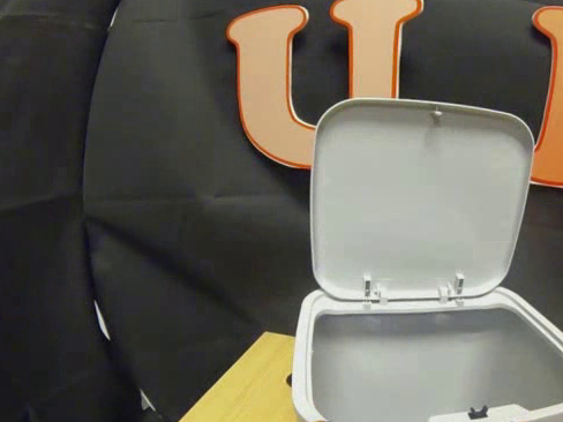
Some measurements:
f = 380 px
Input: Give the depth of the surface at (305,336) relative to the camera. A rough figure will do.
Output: Measured from the camera, the surface at (305,336) is 0.28m away.
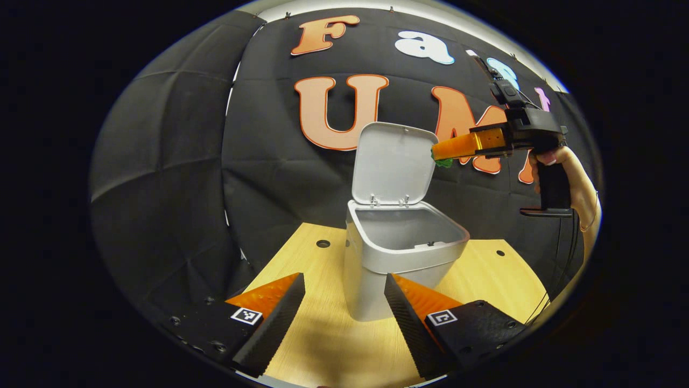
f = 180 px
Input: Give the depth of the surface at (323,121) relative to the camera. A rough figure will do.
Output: Measured from the camera, the surface at (323,121) is 0.54m away.
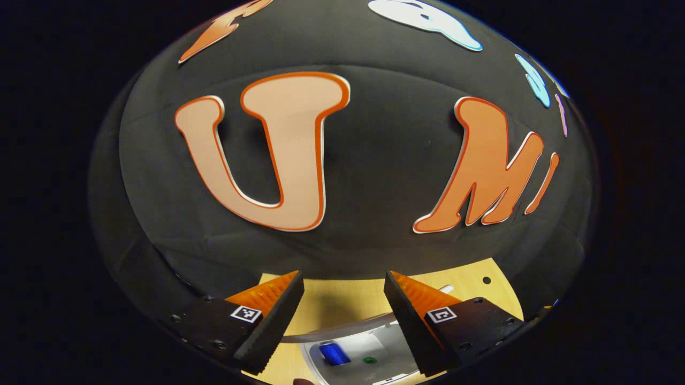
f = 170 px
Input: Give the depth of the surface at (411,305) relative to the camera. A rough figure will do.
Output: Measured from the camera, the surface at (411,305) is 0.08m away.
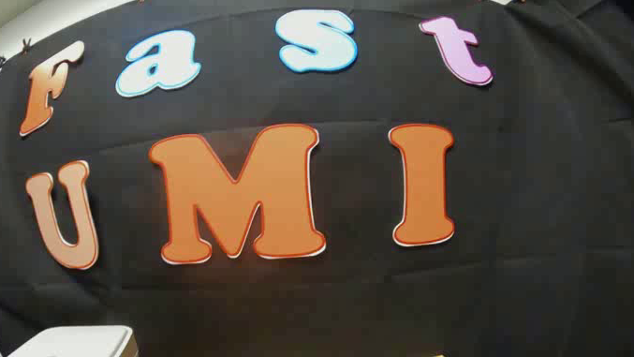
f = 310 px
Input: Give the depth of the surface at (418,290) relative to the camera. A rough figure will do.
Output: Measured from the camera, the surface at (418,290) is 0.71m away.
